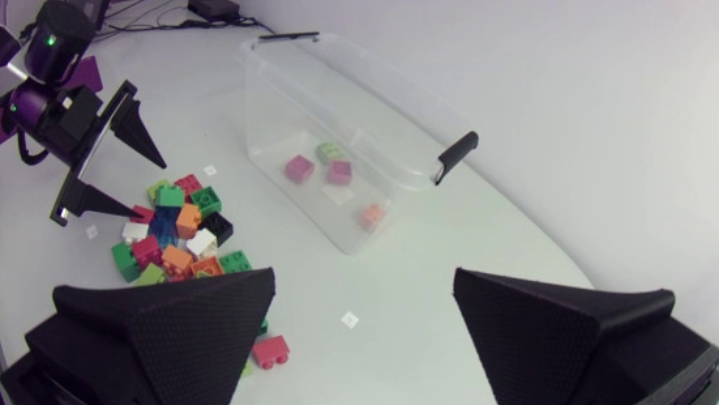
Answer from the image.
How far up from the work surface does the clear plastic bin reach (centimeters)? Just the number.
18.3
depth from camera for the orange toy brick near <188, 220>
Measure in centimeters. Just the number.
29.3
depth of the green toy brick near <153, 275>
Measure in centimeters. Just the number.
23.5
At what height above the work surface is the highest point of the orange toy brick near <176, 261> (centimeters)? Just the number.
3.2
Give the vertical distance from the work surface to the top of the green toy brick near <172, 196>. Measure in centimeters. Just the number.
5.6
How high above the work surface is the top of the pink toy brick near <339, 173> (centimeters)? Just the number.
12.8
